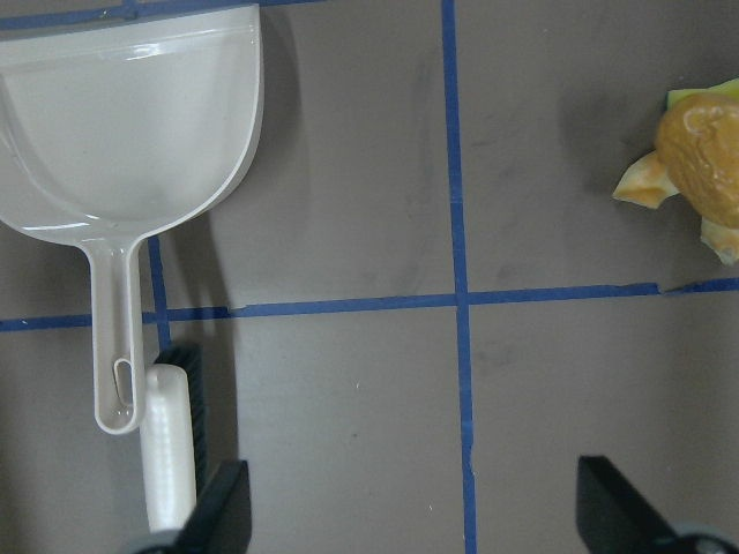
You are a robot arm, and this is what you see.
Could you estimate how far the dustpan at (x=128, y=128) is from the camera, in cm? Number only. 42
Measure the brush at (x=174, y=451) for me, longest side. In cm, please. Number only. 13
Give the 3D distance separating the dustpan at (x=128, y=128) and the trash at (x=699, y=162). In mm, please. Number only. 406
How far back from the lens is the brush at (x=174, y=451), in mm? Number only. 385
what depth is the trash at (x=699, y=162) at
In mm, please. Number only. 337
